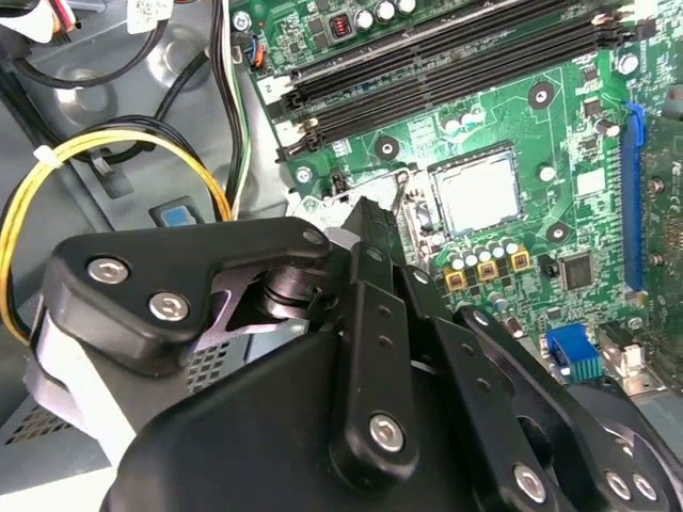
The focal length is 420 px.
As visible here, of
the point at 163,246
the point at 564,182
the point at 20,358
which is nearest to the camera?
the point at 163,246

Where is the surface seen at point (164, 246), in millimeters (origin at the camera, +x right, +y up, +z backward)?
(-35, 1, -85)

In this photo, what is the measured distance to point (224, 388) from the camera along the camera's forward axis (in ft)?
0.215

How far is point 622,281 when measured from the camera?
24.5cm

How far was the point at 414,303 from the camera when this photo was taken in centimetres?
11.2

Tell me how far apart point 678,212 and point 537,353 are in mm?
113

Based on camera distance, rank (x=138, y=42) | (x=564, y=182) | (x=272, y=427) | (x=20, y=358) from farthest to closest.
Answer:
1. (x=564, y=182)
2. (x=138, y=42)
3. (x=20, y=358)
4. (x=272, y=427)

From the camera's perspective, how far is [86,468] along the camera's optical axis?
4.10 inches

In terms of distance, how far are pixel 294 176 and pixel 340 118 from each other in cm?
3.8

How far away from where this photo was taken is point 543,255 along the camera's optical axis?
0.235m

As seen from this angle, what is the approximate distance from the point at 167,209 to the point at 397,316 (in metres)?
0.180

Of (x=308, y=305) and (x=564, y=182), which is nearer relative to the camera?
(x=308, y=305)

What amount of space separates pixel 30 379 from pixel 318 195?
0.506 feet

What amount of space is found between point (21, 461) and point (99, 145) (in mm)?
153

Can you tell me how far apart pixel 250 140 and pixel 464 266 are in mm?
132

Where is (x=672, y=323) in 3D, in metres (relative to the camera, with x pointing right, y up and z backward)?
(0.171, -0.036, -0.215)

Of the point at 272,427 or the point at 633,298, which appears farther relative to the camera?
the point at 633,298

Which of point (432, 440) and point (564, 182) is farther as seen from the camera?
point (564, 182)

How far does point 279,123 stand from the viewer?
7.40 inches

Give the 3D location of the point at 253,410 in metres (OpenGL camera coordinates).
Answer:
(-0.013, -0.024, -0.064)

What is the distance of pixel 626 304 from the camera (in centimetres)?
25.3

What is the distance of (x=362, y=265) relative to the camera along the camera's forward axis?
112 mm

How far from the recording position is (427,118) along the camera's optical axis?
0.659 ft
